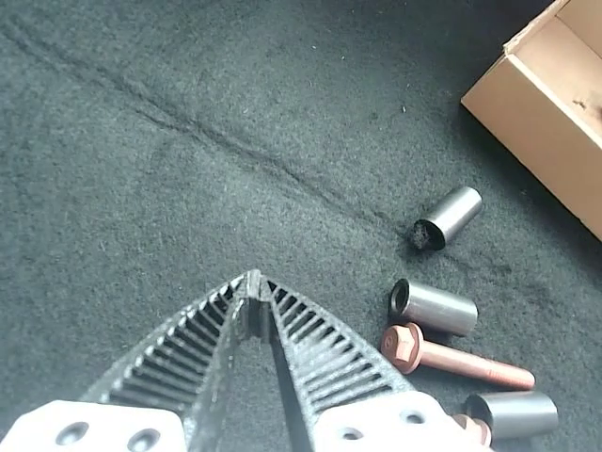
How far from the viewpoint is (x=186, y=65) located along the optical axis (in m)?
0.29

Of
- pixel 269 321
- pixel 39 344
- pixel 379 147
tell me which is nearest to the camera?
pixel 269 321

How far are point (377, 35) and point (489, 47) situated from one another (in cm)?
11.2

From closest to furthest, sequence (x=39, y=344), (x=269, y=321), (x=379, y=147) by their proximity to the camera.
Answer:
(x=269, y=321), (x=39, y=344), (x=379, y=147)

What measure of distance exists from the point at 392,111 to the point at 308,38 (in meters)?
0.09

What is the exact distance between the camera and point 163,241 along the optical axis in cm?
24.3

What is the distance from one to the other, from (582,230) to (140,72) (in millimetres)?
332

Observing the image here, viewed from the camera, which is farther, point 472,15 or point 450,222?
point 472,15

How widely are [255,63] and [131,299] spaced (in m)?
0.18

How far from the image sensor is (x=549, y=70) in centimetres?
35.8

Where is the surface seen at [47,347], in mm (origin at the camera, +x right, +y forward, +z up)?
(-123, 208, -61)

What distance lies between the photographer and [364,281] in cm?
25.9

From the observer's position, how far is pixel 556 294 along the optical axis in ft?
0.93

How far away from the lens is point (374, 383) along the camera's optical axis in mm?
90

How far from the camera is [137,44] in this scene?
28.3 cm

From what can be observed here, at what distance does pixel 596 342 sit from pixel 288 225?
0.21 m

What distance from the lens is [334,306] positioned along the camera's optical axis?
0.811 feet

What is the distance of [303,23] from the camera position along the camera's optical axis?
334mm

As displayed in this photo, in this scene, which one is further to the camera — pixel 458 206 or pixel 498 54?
pixel 498 54

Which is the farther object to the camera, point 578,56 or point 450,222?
point 578,56

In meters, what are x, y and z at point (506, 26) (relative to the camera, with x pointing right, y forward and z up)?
(0.195, 0.404, 0.185)

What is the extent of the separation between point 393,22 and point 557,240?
218 millimetres

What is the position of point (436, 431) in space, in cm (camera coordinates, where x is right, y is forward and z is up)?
(2.4, 7.5, -3.7)
